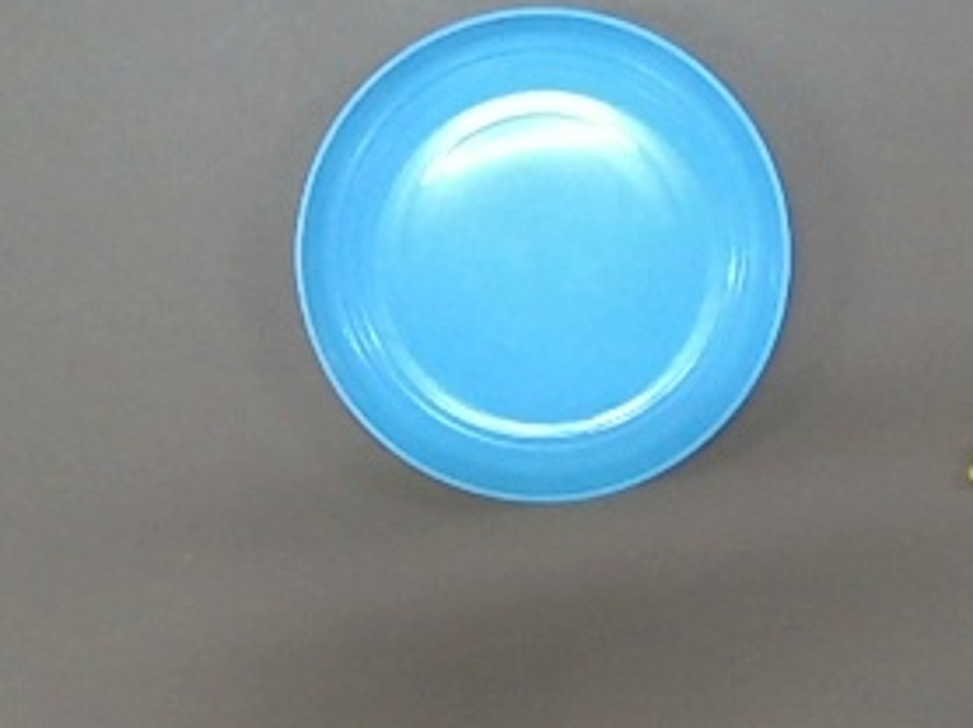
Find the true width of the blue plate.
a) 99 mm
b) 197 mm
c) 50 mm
b
